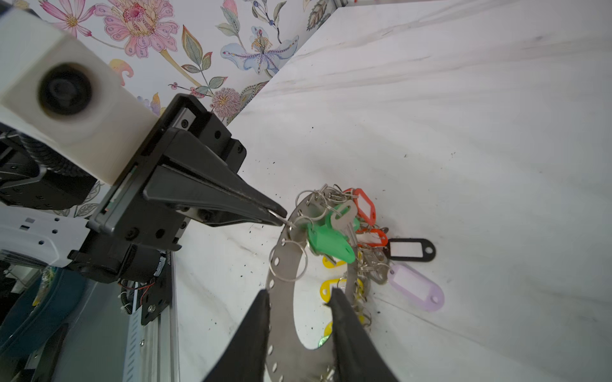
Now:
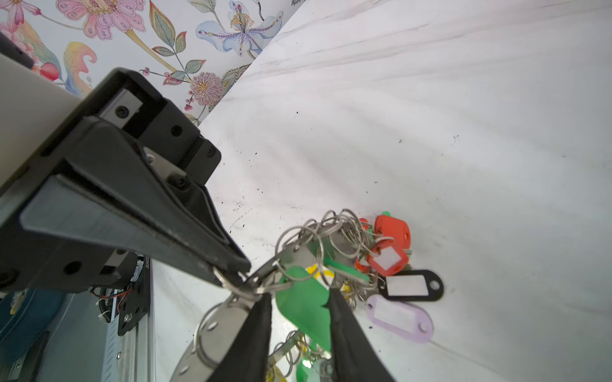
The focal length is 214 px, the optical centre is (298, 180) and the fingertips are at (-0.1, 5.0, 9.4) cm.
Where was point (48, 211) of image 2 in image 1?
[161, 187]
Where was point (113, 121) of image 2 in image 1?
[183, 129]
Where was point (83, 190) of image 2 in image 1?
[181, 172]
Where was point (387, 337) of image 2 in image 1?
[403, 301]
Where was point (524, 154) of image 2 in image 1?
[509, 170]
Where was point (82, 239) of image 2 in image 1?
[184, 201]
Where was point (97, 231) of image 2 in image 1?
[194, 196]
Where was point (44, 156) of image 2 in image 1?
[145, 155]
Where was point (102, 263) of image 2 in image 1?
[175, 233]
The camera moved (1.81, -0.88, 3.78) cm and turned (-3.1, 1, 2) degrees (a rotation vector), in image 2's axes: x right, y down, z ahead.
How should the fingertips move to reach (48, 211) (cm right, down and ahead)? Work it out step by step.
In image 1: (161, 187)
Lens distortion: small
Without the rotation = (161, 187) rotated by (3.1, -1, -2) degrees = (156, 180)
Parallax in x = 156 − 48 = 108 px
Pixels from centre = 156 − 298 = -142 px
Depth = (focal length × move right − pixels from centre × move ahead) ÷ parallax = (214 × 1.81 − (-142) × 3.78) ÷ 108 = (387.34 − (-536.76)) ÷ 108 = 924.1 ÷ 108 = 8.6 cm
Right of the camera = (x − centre x) × depth ÷ focal length = (48 − 298) × 8.6 ÷ 214 = -10.0 cm
Down from the camera = (y − centre y) × depth ÷ focal length = (211 − 180) × 8.6 ÷ 214 = 1.2 cm
From the fingertips = (right, down, depth) − fingertips = (-10.0, 1.2, 8.6) − (-0.1, 5.0, 9.4) = (-9.9, -3.8, -0.8) cm
Would the fingertips close on that exact spot? no
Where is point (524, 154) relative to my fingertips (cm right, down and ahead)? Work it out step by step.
In image 1: (509, 170)
Lens distortion: small
Without the rotation = (509, 170) rotated by (3.1, -1, -2) degrees = (502, 151)
Parallax in x = 502 − 524 = -22 px
Pixels from centre = 502 − 298 = 204 px
Depth = (focal length × move right − pixels from centre × move ahead) ÷ parallax = (214 × 1.81 − 204 × 3.78) ÷ (-22) = (387.34 − 771.12) ÷ (-22) = -383.78 ÷ (-22) = 17.4 cm
Right of the camera ≈ 18.5 cm
Down from the camera ≈ -2.0 cm
From the fingertips = (right, down, depth) − fingertips = (18.5, -2.0, 17.4) − (-0.1, 5.0, 9.4) = (18.6, -7.0, 8.0) cm
Would the fingertips close on that exact spot? no
